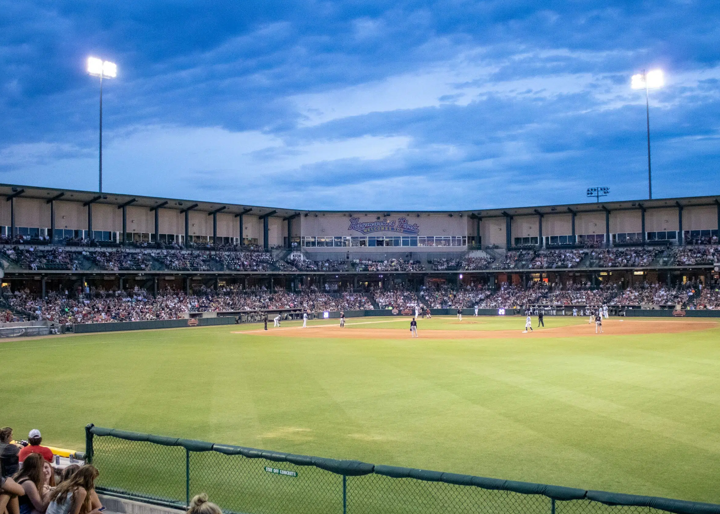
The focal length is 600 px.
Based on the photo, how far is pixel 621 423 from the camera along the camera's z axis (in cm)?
1523

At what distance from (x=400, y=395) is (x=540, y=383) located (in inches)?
214

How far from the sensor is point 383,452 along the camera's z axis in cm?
1281

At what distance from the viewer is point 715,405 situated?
56.2 ft

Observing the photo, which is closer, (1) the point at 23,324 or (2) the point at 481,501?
(2) the point at 481,501

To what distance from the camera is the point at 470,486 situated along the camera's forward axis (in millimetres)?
9826

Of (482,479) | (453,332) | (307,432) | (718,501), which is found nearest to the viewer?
(482,479)

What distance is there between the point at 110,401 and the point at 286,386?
19.3 ft

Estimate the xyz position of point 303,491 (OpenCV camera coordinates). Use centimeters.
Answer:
(-100, 418, 1074)

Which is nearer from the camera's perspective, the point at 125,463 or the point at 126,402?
the point at 125,463

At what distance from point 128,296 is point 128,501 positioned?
5919 cm

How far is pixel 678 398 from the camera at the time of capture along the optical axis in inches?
717

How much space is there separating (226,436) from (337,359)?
15.5 m

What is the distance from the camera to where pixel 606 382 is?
70.1 ft

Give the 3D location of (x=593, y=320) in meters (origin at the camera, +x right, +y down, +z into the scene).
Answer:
(22.48, 6.12, 57.84)

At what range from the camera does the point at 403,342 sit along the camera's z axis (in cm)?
3884

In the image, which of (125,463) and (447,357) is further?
(447,357)

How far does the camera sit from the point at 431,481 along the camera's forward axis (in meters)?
9.07

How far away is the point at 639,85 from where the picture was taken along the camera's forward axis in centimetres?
6865

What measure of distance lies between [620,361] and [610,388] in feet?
26.2

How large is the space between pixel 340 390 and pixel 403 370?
5.27 metres

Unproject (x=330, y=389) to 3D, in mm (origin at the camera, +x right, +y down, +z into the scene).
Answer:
(-1017, 4611, 20943)

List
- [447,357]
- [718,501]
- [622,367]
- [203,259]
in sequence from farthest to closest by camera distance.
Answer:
1. [203,259]
2. [447,357]
3. [622,367]
4. [718,501]
